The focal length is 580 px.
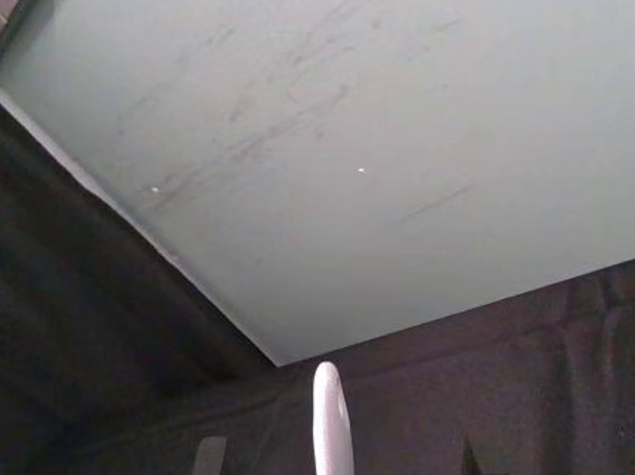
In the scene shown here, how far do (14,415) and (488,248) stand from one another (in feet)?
2.543

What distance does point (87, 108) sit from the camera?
2.893 ft

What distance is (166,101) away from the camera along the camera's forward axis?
2.702 feet

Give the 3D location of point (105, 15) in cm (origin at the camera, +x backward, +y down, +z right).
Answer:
(-76.7, -29.7, -28.3)

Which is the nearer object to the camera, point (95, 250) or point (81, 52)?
point (81, 52)

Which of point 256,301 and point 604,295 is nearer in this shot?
point 604,295

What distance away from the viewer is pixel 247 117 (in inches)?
31.28

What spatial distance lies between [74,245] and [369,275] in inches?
19.42

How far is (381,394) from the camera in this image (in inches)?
17.28

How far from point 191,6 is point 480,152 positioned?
1.317 ft

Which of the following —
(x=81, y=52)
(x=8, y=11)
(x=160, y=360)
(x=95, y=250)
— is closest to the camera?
(x=8, y=11)

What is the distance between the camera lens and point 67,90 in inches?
34.36

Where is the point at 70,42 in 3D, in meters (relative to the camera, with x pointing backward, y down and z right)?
(-0.814, -0.278, -0.351)

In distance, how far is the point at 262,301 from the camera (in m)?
1.030

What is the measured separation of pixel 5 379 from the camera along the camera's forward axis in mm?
911

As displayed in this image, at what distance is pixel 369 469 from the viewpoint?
1.284 feet

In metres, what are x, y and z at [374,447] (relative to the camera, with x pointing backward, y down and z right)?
(-0.404, 0.147, 0.039)

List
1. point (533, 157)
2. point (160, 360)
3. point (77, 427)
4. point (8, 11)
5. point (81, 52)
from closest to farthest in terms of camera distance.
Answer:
1. point (533, 157)
2. point (8, 11)
3. point (81, 52)
4. point (77, 427)
5. point (160, 360)

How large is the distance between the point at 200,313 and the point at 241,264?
120 millimetres

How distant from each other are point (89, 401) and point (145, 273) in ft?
0.781

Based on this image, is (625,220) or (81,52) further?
(81,52)

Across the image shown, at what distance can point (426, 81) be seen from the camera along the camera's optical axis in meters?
0.681

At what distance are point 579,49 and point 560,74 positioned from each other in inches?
1.24
